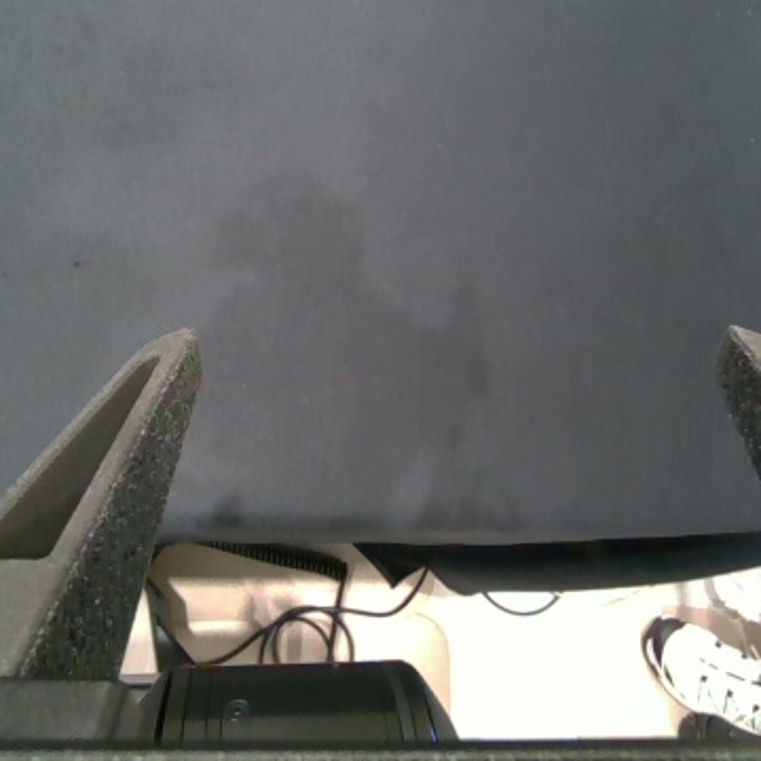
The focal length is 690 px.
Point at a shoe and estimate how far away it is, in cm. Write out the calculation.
Position in the image: (717, 679)
Edges: (701, 713), (737, 649)
Apparent size = √((737 − 701)² + (713 − 649)²) = 73 px
Physical size ≈ 11.8 cm
Distance from the camera = focal length × physical size / apparent size = 690 × 11.8 / 73 = 111.5 cm
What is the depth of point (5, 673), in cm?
6.4
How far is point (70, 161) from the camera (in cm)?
29.8
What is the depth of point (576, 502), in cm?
31.8
